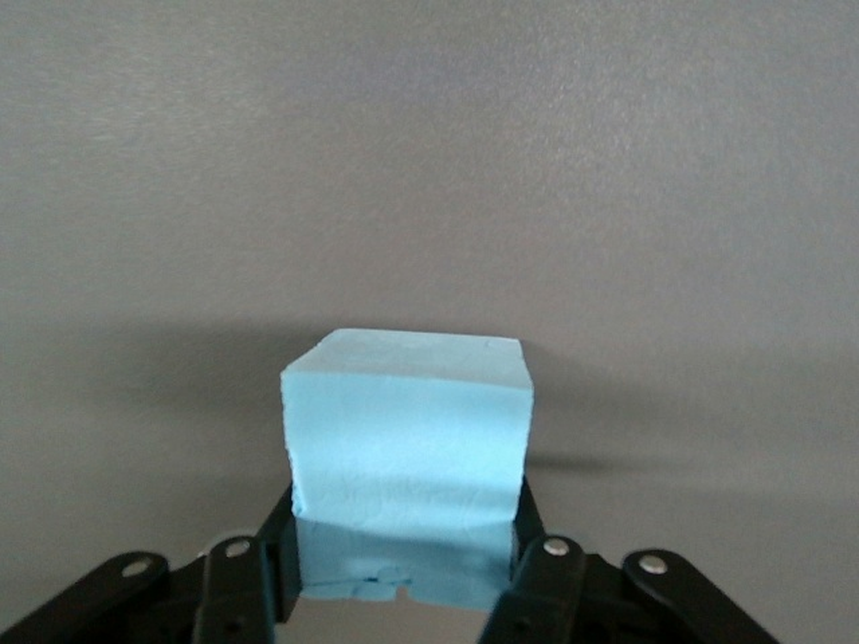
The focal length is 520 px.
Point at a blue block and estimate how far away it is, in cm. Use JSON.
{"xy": [407, 423], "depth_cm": 12.3}
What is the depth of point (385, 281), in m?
0.177
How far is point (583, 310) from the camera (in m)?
0.176
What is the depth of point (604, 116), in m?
0.165
